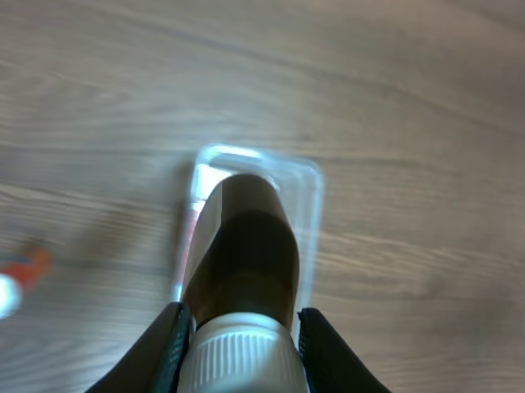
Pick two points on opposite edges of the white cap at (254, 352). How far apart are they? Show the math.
Actual size ≈ 2.4 cm
Edges: (188, 352), (296, 352)
Size in the image = 296 − 188 = 108 px
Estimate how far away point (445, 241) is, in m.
0.54
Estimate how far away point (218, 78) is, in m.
0.43
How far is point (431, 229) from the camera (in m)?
0.53
